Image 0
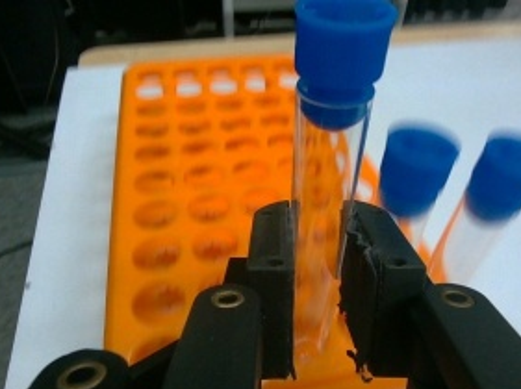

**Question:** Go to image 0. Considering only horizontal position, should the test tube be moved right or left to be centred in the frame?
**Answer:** left

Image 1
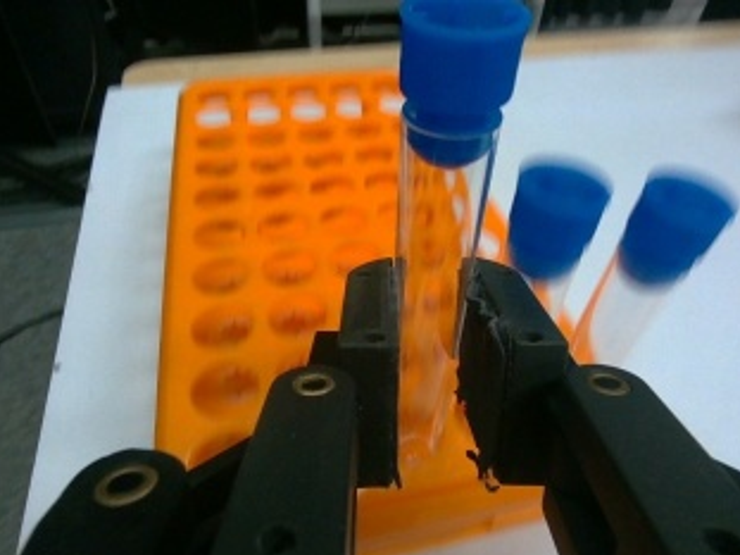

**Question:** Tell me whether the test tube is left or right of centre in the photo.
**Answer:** right

